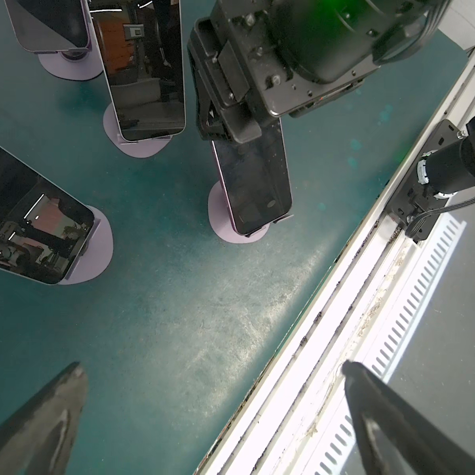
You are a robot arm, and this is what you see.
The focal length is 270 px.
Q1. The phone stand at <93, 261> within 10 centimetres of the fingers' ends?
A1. nope

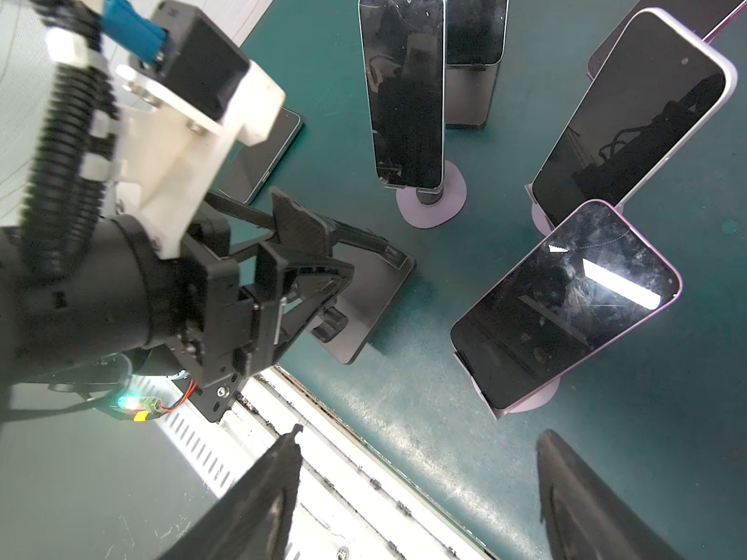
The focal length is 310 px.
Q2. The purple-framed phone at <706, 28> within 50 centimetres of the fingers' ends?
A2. yep

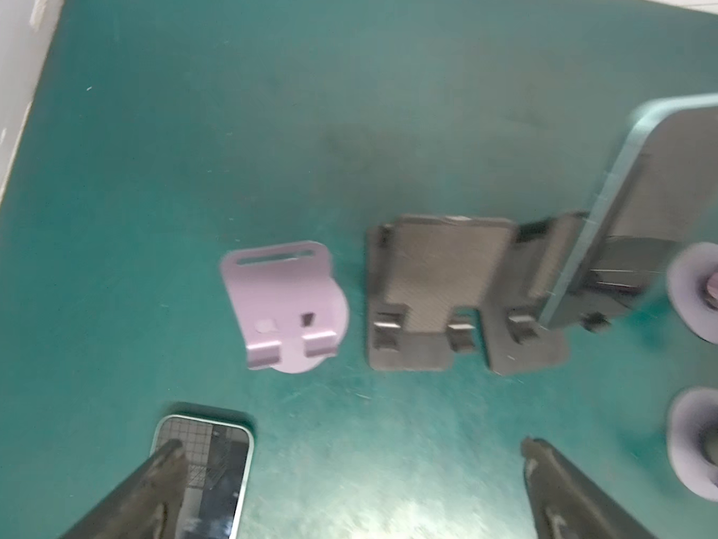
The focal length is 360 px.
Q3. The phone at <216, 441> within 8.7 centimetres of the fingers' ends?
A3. nope

